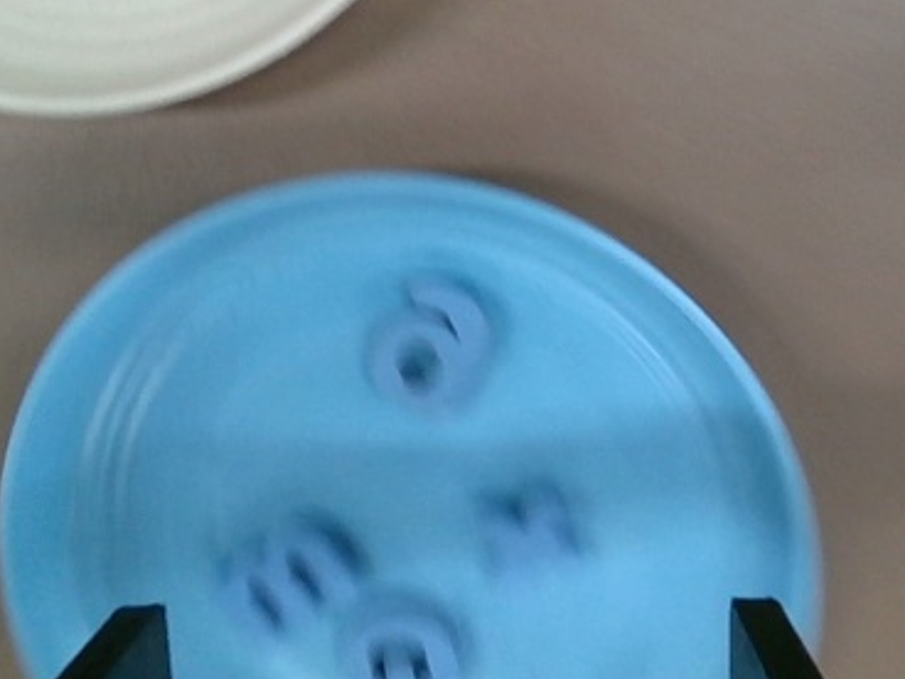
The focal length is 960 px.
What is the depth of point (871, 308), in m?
0.235
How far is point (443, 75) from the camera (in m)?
0.230
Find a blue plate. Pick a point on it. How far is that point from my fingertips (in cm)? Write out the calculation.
Where the fingertips would meet: at (449, 618), depth: about 16.4 cm
Blue plate: at (438, 471), depth: about 24.4 cm
Forward = object depth - fingertip depth = 24.4 - 16.4 = 8.0 cm
Right of the fingertips: about -0.8 cm
Down from the fingertips: about -0.9 cm
Distance = sqrt(forward^2 + right^2 + down^2) = sqrt(8.0^2 + (-0.8)^2 + (-0.9)^2) = 8.1 cm
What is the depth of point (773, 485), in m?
0.223
